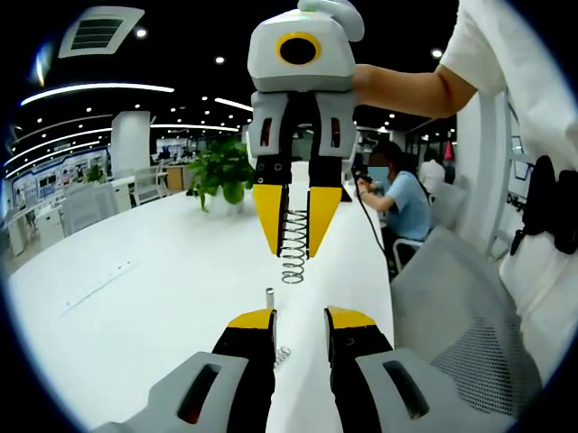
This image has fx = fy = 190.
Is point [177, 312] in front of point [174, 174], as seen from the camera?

Yes

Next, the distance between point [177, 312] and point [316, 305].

~24.9 centimeters

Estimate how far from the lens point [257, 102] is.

~13.3 centimeters

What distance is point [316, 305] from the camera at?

~31.3 centimeters

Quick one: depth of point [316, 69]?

~10.3 centimeters

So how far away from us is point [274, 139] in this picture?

~13.0 centimeters

